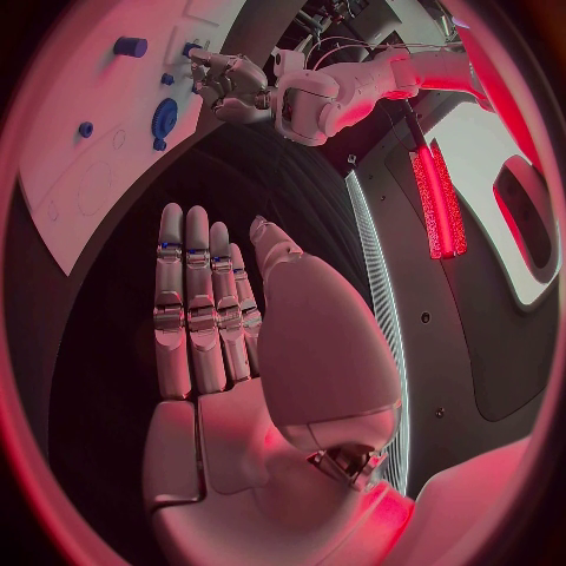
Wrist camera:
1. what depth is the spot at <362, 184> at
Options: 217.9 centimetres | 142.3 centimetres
217.9 centimetres
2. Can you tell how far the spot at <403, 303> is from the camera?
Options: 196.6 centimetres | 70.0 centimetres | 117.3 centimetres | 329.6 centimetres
117.3 centimetres
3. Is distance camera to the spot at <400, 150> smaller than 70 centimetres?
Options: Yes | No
No
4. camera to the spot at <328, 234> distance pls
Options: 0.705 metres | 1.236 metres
1.236 metres
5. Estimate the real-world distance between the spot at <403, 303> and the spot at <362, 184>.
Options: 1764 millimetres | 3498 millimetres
1764 millimetres
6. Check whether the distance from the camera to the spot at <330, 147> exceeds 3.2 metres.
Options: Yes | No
No
